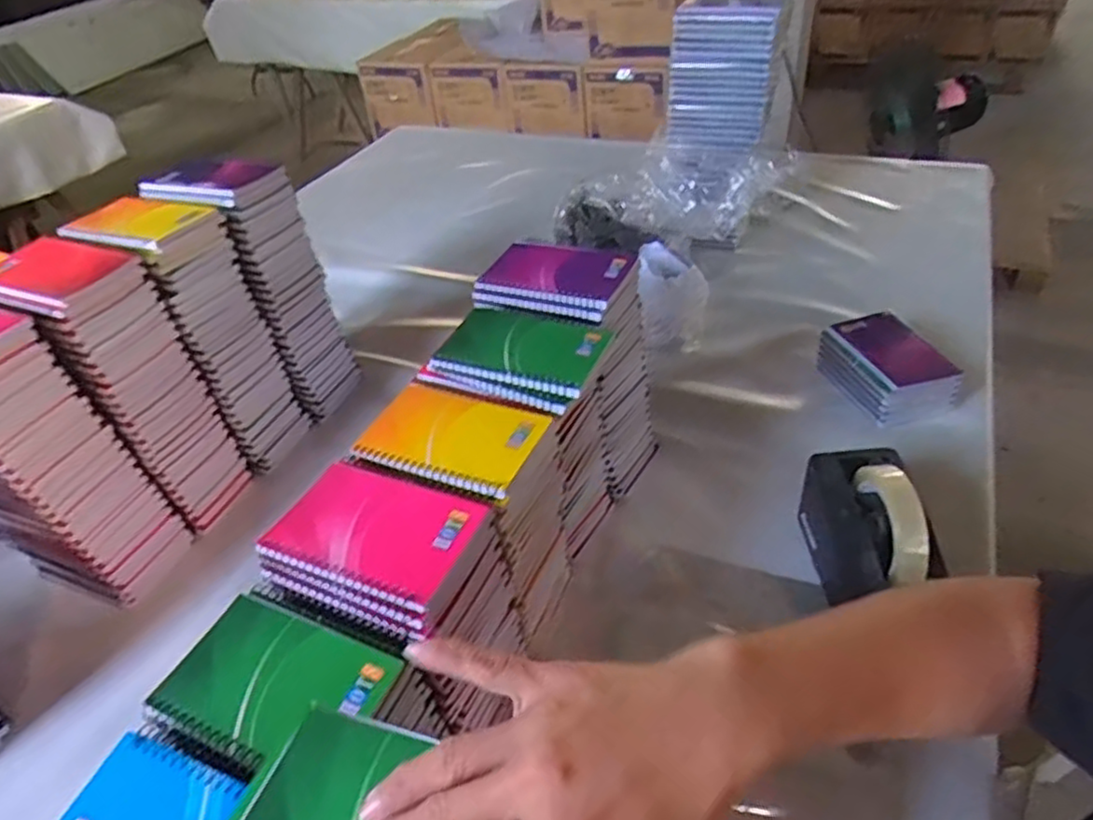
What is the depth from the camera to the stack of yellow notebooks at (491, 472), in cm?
58.1
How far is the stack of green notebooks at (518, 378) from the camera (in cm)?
64.2
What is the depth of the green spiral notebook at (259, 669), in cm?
40.4
